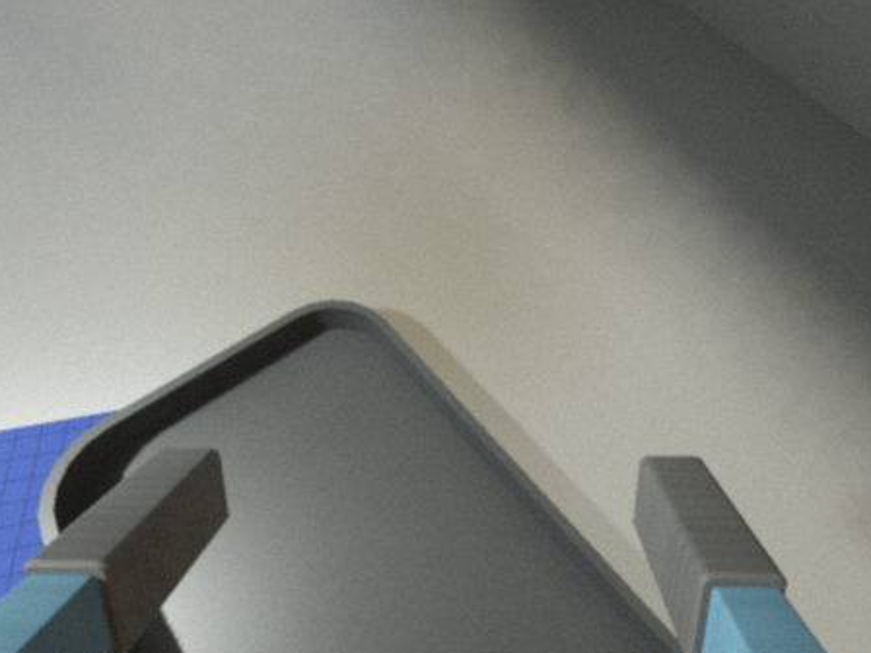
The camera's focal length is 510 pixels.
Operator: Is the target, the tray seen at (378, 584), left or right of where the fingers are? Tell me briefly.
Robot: Left, judging by the image.
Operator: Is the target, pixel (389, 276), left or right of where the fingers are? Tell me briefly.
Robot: Left, judging by the image.
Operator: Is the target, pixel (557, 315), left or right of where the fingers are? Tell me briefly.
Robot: Right, judging by the image.
